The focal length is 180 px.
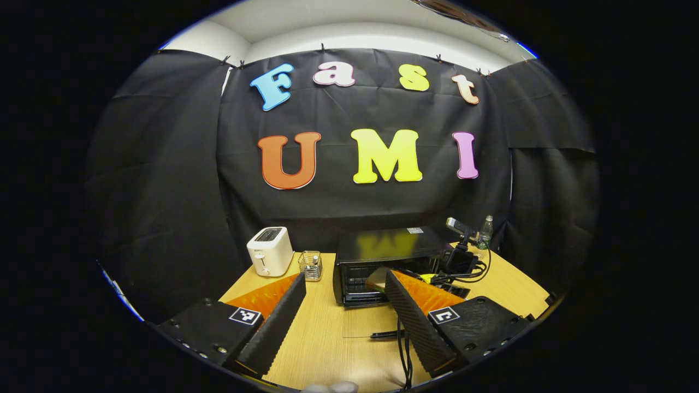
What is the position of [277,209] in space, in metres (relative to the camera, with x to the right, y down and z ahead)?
(-0.316, 0.046, 0.743)

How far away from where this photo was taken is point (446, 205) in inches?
29.80

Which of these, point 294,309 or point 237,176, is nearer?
point 294,309

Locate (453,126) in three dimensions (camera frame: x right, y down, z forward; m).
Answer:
(0.557, -0.441, 0.710)

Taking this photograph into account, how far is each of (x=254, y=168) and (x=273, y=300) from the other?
77.2 cm

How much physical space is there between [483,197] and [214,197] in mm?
1379

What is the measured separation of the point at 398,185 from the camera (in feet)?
2.45

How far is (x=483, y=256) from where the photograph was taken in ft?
1.68

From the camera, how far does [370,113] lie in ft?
2.38

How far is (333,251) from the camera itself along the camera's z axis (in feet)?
2.56

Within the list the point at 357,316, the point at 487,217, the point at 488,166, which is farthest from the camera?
the point at 488,166

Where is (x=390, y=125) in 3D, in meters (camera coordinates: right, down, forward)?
(0.208, -0.406, 0.740)

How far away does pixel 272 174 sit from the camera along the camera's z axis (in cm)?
72.6

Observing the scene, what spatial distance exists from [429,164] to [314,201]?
0.57 meters

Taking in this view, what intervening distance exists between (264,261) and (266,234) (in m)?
0.12

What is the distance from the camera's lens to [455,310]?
0.06 m

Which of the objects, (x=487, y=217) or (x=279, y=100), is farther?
(x=279, y=100)

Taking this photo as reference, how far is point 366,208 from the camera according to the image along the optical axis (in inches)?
29.64

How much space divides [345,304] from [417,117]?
930 millimetres

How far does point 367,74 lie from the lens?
675mm

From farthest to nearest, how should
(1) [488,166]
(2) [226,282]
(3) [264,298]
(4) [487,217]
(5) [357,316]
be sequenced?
(1) [488,166] > (2) [226,282] > (4) [487,217] > (5) [357,316] > (3) [264,298]

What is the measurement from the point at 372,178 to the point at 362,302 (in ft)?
1.82

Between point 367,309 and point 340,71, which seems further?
point 340,71
